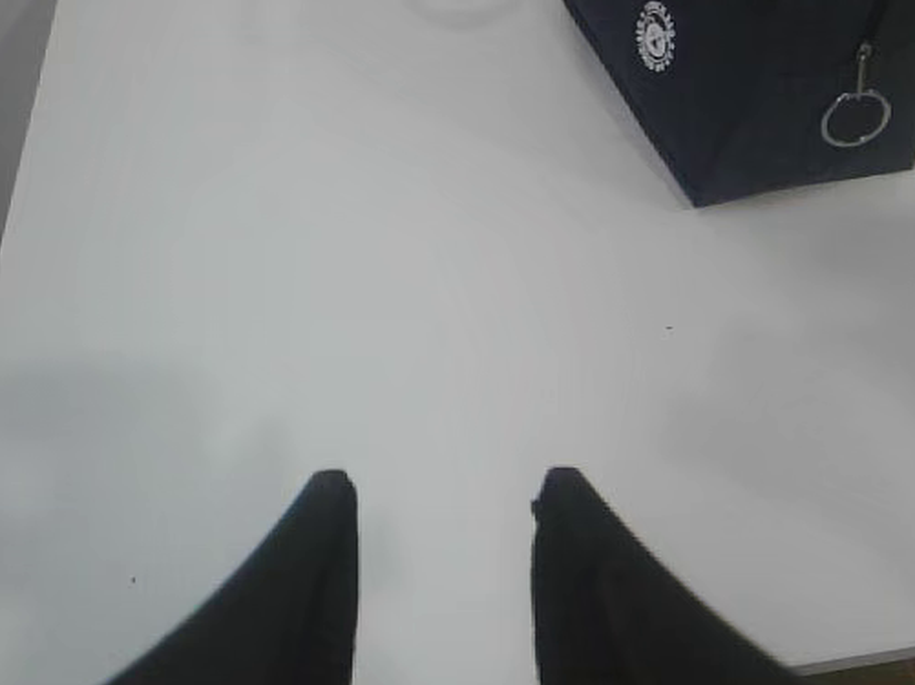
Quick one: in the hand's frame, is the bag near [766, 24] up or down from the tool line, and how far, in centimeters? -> In the end effector's frame, the vertical correction needed to align with the bag near [766, 24] is 4.9 centimeters up.
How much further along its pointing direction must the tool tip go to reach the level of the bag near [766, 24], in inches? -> Depth-wise, along the approach, the bag near [766, 24] lies in front of the fingers by 10.4 inches.
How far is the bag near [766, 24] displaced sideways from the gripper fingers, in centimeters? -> The left/right gap between the gripper fingers and the bag near [766, 24] measures 12.5 centimeters right.
